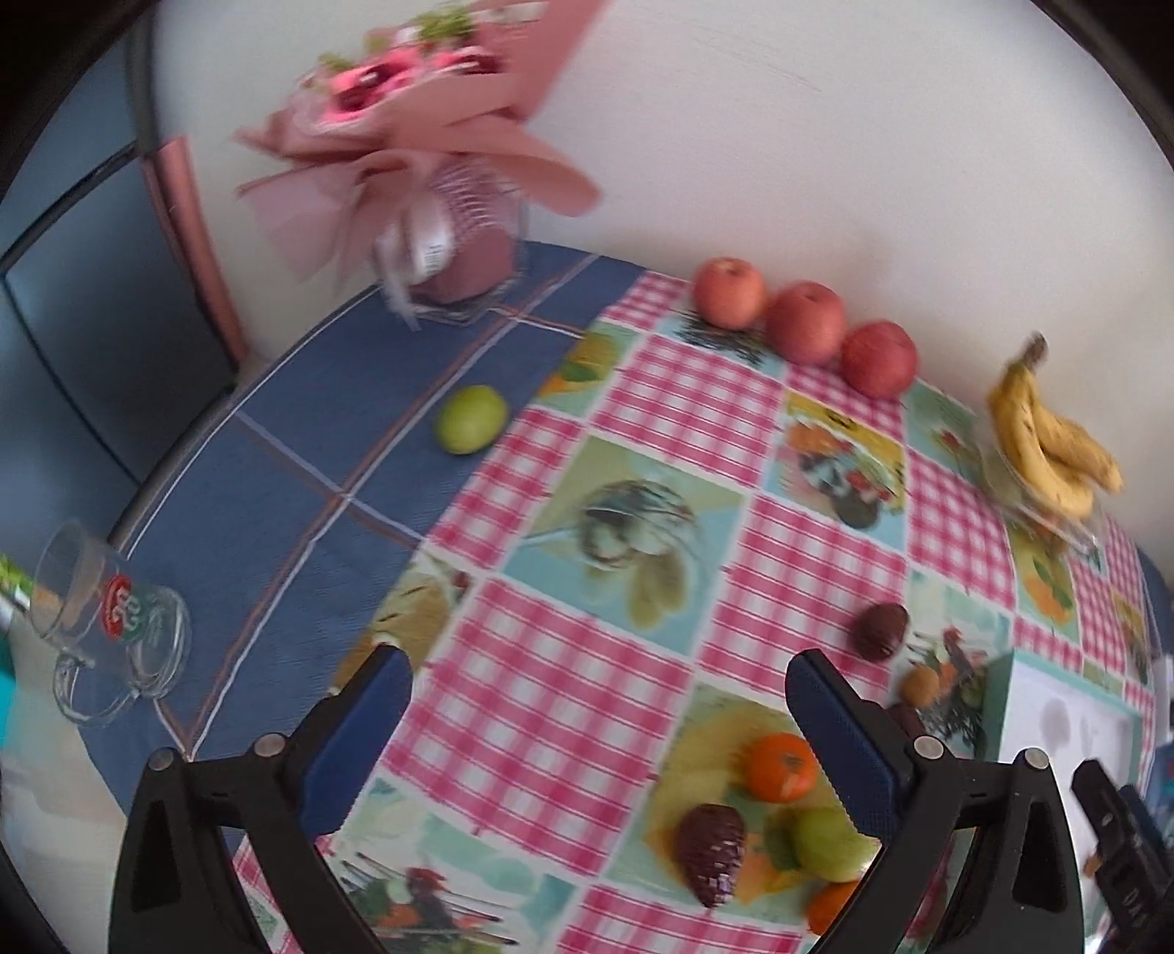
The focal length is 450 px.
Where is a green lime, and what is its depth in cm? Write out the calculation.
Location: (475, 415)
Edges: (436, 437), (506, 402)
Apparent size = √((506 − 436)² + (437 − 402)²) = 78 px
Real size ≈ 5.1 cm
Depth = focal length × real size / apparent size = 450 × 5.1 / 78 = 29.4 cm
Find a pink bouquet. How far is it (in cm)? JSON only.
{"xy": [413, 157], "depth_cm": 17.3}
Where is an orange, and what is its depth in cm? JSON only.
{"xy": [780, 770], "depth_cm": 17.0}
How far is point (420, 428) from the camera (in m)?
0.30
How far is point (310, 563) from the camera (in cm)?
24.5
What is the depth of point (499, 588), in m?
0.24
